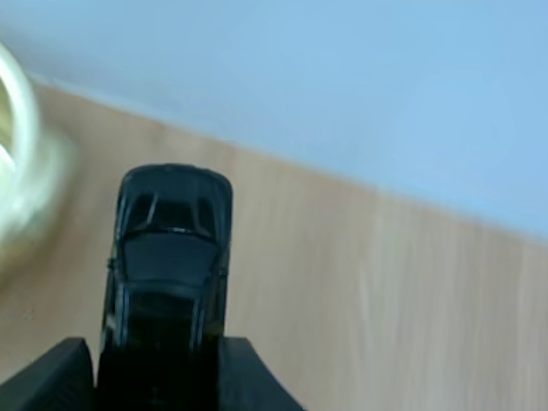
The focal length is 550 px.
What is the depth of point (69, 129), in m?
0.319
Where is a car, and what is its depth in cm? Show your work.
Location: (167, 267)
Endpoints: (104, 311), (223, 321)
Apparent size = sqrt((223 - 104)^2 + (321 - 311)^2) = 119 px
Actual size: about 2.5 cm
Distance = focal length * actual size / apparent size = 550 * 2.5 / 119 = 11.6 cm
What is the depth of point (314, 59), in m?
0.241
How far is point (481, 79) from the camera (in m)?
0.219
